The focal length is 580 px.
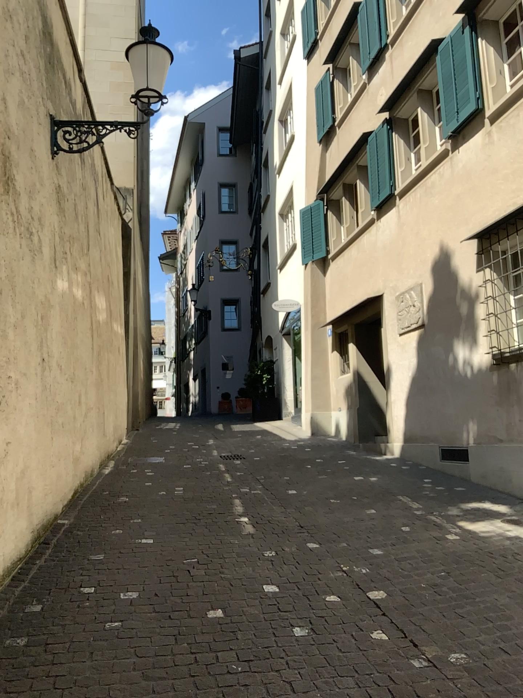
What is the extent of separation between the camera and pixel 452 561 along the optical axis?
4.16 m

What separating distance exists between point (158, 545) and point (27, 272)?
2293mm

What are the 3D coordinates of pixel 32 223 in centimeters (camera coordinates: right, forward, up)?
(-178, 452, 95)

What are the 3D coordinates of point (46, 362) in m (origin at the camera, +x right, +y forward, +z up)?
(-1.74, 4.70, -0.13)

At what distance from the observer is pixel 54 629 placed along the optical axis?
122 inches

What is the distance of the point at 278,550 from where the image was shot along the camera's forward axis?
441 centimetres

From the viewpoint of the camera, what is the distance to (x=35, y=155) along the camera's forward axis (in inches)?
185

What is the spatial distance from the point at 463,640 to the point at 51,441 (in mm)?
3294

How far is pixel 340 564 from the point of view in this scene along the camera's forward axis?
4.14 meters

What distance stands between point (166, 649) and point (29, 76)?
14.4 ft

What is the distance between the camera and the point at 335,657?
2.88 m

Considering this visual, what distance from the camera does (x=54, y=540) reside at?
4477 mm

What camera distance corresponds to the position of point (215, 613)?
10.9 ft

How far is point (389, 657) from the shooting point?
9.49 ft

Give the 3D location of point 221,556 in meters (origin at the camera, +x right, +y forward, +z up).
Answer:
(-0.31, 4.28, -1.53)
